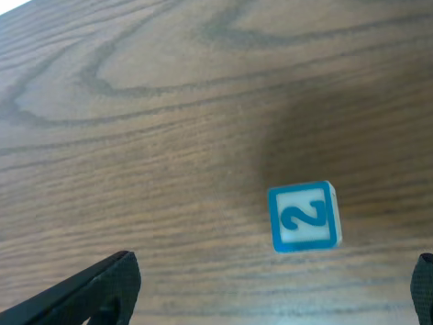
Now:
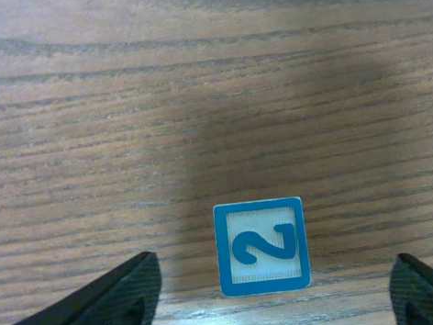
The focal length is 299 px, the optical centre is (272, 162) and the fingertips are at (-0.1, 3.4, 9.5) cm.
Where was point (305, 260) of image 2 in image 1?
[333, 227]
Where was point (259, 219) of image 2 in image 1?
[299, 198]
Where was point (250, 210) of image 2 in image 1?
[293, 191]
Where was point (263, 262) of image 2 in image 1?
[303, 228]
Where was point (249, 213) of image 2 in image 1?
[293, 193]
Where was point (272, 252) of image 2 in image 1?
[308, 221]
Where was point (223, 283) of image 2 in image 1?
[275, 243]
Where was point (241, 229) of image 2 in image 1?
[287, 205]
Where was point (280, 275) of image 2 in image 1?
[314, 238]
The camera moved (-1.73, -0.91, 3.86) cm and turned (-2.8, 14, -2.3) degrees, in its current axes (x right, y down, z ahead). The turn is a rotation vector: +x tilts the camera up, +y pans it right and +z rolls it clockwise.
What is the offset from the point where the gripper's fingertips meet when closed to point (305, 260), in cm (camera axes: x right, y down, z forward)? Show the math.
Match in image 1: (333, 227)
Lens distortion: small
Without the rotation = (333, 227) rotated by (2.8, -14, 2.3) degrees = (257, 212)
Disparity in x = 257 − 305 = -48 px
Pixels from centre = 257 − 272 = -15 px
Depth = (focal length × move right − pixels from centre × move ahead) ÷ disparity = (299 × (-1.73) − (-15) × 3.86) ÷ (-48) = (-517.27 − (-57.9)) ÷ (-48) = -459.37 ÷ (-48) = 9.6 cm
Right of the camera = (x − centre x) × depth ÷ focal length = (305 − 272) × 9.6 ÷ 299 = 1.1 cm
Down from the camera = (y − centre y) × depth ÷ focal length = (260 − 162) × 9.6 ÷ 299 = 3.1 cm
From the fingertips = (right, down, depth) − fingertips = (1.1, 3.1, 9.6) − (-0.1, 3.4, 9.5) = (1.2, -0.3, 0.1) cm
Would the fingertips close on that exact spot? yes
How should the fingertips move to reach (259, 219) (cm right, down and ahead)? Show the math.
Match in image 1: (299, 198)
Lens distortion: small
Without the rotation = (299, 198) rotated by (2.8, -14, 2.3) degrees = (224, 183)
Disparity in y = 183 − 219 = -36 px
Pixels from centre = 183 − 162 = 21 px
Depth = (focal length × move down − pixels from centre × move ahead) ÷ disparity = (299 × (-0.91) − 21 × 3.86) ÷ (-36) = (-272.09 − 81.06) ÷ (-36) = -353.15 ÷ (-36) = 9.8 cm
Right of the camera = (x − centre x) × depth ÷ focal length = (259 − 272) × 9.8 ÷ 299 = -0.4 cm
Down from the camera = (y − centre y) × depth ÷ focal length = (219 − 162) × 9.8 ÷ 299 = 1.9 cm
From the fingertips = (right, down, depth) − fingertips = (-0.4, 1.9, 9.8) − (-0.1, 3.4, 9.5) = (-0.3, -1.5, 0.3) cm
Would the fingertips close on that exact spot? maybe
